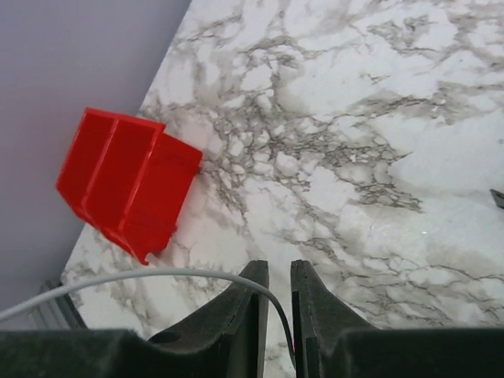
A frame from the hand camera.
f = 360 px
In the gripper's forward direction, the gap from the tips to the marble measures 0.23 metres.
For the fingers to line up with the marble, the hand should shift 0.07 metres to the right.
